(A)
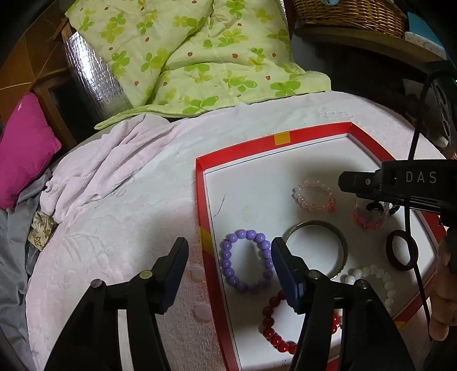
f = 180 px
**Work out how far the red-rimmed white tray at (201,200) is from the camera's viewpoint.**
It's roughly 7.5 inches from the lens.

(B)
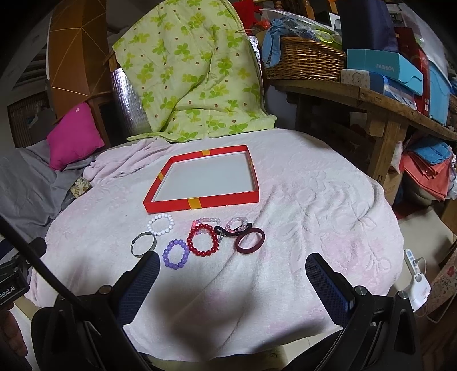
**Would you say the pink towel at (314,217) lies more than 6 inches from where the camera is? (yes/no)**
yes

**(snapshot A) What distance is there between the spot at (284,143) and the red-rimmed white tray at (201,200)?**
About 5.8 inches.

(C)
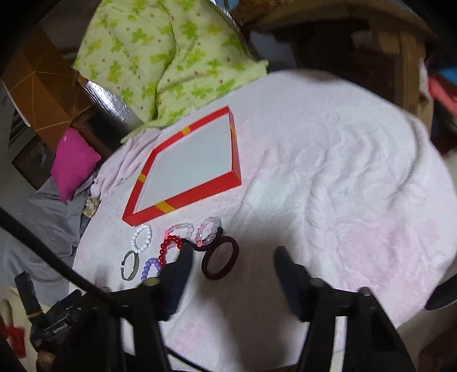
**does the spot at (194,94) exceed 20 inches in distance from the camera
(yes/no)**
yes

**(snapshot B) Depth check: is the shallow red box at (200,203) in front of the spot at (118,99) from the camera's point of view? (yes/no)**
yes

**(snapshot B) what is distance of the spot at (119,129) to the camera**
It's roughly 40.1 inches from the lens.

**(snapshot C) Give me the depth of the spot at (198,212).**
10.9 inches, roughly.

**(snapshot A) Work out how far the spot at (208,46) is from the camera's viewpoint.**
Depth: 18.6 inches.

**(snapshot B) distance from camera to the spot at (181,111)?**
Approximately 36.4 inches.

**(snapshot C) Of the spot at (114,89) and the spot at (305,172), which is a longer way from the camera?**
The spot at (114,89) is further away.

